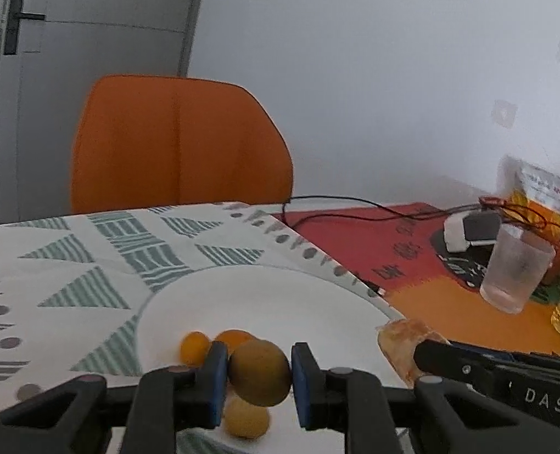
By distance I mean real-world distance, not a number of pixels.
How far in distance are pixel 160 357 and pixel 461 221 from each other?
52.3 centimetres

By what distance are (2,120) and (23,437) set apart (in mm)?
1554

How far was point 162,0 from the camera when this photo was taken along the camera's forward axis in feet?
4.59

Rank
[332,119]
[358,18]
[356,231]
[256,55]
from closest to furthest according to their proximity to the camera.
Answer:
1. [356,231]
2. [358,18]
3. [332,119]
4. [256,55]

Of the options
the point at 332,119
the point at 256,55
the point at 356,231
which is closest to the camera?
the point at 356,231

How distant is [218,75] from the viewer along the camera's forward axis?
142.5cm

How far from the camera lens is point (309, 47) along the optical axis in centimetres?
107.7

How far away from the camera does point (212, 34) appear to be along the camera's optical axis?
142.7cm

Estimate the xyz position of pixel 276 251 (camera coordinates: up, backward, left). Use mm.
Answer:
(-27, -456, 4)

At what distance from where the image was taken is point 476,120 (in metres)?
0.75

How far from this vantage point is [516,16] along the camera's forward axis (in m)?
0.64

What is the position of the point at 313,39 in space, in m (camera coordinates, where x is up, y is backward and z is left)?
(0.521, -1.060, -0.096)

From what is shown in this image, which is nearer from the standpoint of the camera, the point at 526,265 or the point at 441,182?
the point at 526,265

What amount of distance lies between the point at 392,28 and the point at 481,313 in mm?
702

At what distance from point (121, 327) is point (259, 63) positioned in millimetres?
1134

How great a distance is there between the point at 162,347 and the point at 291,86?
1035 millimetres

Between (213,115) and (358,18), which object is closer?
(213,115)

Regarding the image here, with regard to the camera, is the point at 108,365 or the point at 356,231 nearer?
the point at 108,365

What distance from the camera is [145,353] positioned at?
226 millimetres

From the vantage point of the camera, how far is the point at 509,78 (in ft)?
2.23

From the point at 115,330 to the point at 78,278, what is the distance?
7.7 centimetres

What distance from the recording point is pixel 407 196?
909mm

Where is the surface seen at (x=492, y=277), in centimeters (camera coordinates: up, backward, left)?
(-6.0, -47.6, -27.3)
